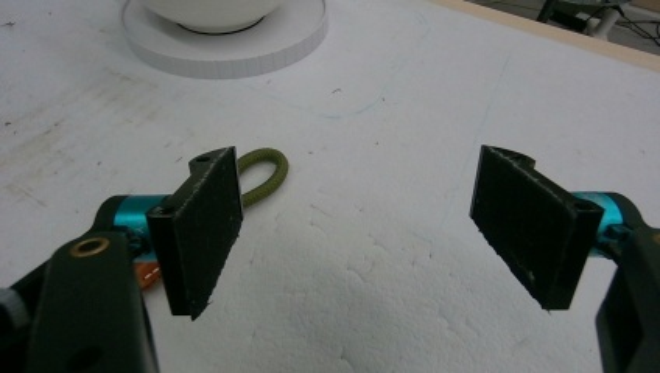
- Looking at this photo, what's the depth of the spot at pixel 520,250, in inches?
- 3.5 inches
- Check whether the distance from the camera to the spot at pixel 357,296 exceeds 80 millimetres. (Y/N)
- Y
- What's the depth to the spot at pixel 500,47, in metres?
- 0.290 metres
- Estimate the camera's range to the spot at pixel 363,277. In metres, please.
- 0.158 metres
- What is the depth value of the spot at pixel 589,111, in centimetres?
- 24.2 centimetres
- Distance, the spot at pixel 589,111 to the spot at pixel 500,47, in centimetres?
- 9.1 centimetres
